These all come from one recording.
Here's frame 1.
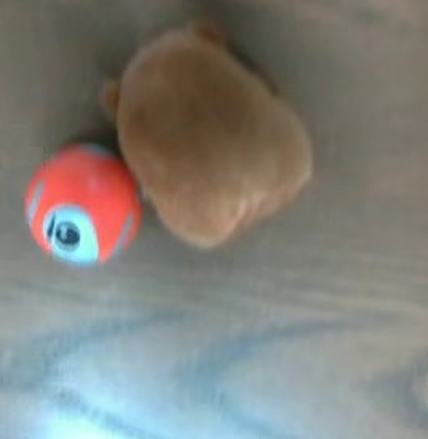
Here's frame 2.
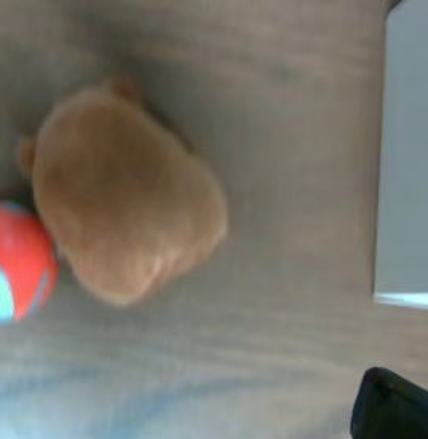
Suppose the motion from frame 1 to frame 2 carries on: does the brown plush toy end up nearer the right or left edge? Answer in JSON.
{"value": "left"}

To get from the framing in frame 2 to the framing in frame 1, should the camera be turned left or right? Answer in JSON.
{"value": "left"}

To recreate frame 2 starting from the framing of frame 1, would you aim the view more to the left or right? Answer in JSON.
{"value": "right"}

